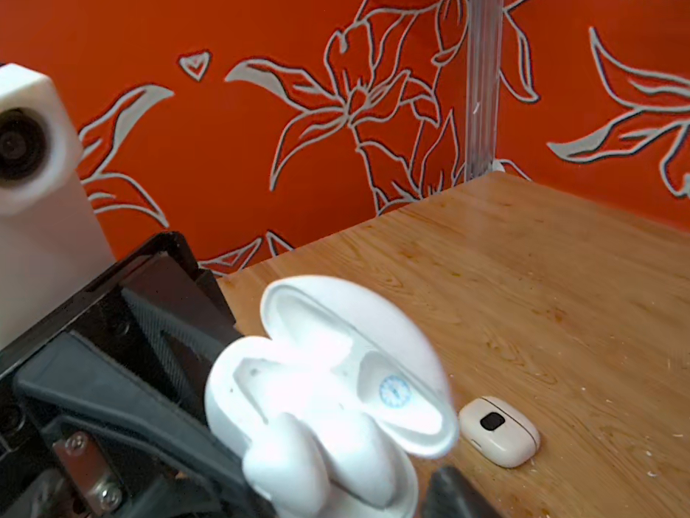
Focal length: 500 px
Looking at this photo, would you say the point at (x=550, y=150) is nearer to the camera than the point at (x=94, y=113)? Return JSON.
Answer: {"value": false}
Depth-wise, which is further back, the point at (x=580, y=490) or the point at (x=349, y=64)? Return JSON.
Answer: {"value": "point at (x=349, y=64)"}
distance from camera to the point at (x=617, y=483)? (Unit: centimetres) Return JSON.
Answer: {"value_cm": 40.9}
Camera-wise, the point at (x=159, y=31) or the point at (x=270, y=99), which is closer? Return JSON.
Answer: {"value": "point at (x=159, y=31)"}
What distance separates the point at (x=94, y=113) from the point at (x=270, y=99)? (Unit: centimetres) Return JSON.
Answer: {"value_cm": 23.9}
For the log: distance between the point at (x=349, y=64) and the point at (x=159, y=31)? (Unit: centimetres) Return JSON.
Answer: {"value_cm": 28.7}
